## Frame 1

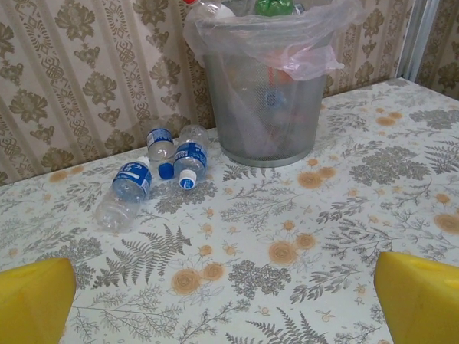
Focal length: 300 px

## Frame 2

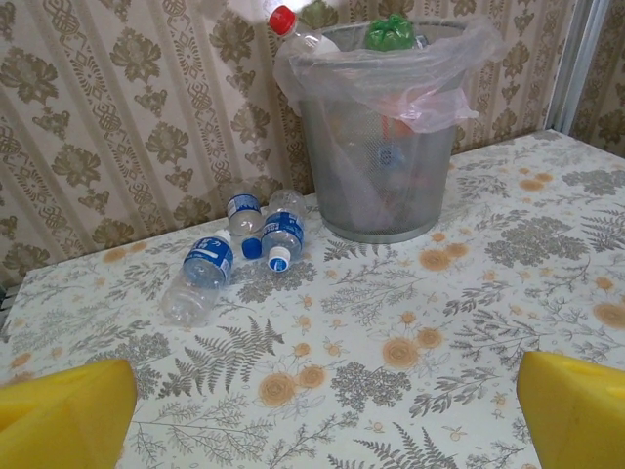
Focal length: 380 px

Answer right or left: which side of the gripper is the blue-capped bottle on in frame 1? Left.
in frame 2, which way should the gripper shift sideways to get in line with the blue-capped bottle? Left.
